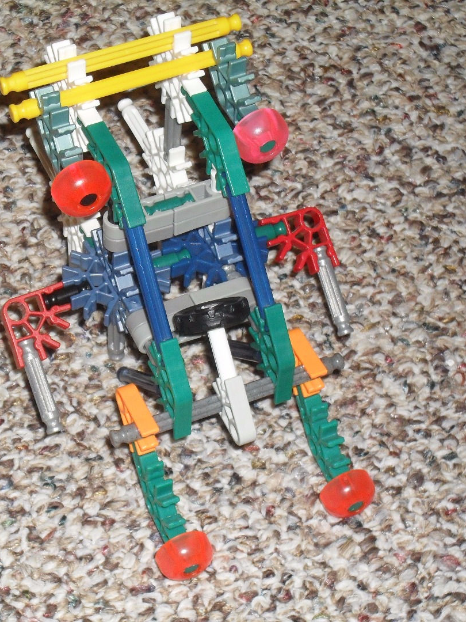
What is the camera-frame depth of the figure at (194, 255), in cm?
54.2
